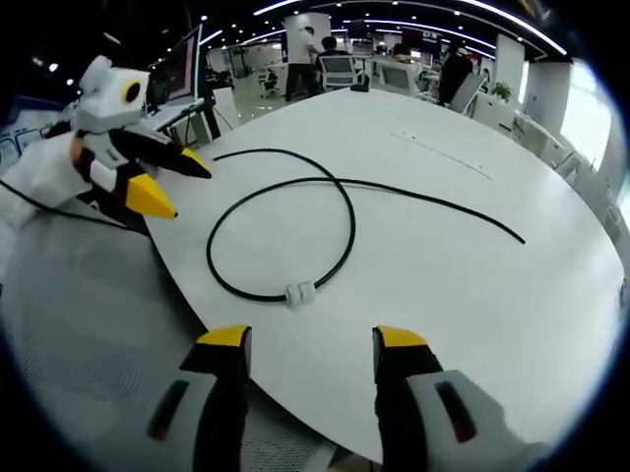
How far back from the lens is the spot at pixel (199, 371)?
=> Its depth is about 61 mm.
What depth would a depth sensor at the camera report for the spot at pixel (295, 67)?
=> That's 2611 mm.
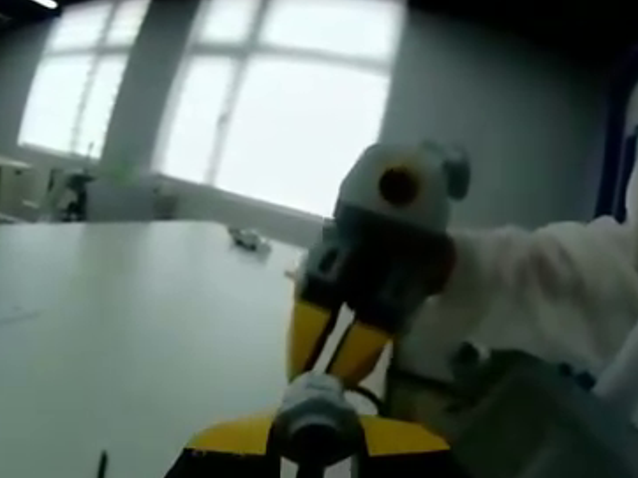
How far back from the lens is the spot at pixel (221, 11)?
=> Its depth is about 2641 mm.
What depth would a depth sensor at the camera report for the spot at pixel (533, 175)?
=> That's 2201 mm.
